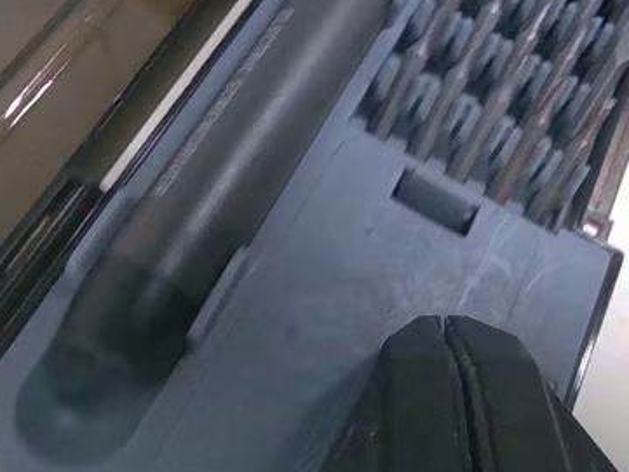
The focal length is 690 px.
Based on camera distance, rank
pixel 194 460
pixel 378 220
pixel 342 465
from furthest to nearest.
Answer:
pixel 378 220 → pixel 194 460 → pixel 342 465

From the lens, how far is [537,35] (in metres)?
0.133

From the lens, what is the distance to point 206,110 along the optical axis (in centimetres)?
11.2

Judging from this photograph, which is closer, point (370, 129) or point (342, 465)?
point (342, 465)

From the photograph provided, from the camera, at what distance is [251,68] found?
0.116m

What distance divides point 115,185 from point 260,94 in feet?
0.087

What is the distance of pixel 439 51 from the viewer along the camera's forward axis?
12.8 cm

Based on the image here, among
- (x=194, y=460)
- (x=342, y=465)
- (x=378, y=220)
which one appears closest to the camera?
(x=342, y=465)

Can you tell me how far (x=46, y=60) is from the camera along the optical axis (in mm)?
123

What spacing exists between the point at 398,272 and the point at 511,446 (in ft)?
0.160

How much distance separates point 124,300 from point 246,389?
0.020m

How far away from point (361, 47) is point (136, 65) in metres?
0.039

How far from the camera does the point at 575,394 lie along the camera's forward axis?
10.7 cm

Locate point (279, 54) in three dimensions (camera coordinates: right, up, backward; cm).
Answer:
(-0.6, 3.0, -11.7)

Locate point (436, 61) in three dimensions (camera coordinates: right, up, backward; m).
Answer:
(0.023, 0.032, -0.127)

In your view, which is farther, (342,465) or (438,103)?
(438,103)

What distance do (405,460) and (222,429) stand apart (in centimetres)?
3.8

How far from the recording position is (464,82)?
12.6 centimetres

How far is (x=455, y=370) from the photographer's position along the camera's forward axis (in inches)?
3.01

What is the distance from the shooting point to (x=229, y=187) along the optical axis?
103 millimetres

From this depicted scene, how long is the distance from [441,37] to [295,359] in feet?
0.224

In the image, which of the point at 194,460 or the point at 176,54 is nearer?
the point at 194,460

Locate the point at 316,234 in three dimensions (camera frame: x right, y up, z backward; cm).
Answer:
(0.0, 0.0, -10.9)
